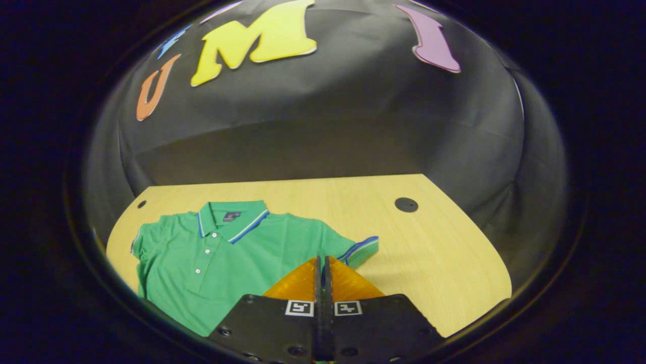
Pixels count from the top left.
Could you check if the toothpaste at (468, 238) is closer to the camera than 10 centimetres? Not in the image.
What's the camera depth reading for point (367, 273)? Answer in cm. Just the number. 19.3
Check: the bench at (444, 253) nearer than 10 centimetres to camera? No.
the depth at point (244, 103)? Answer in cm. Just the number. 28.4
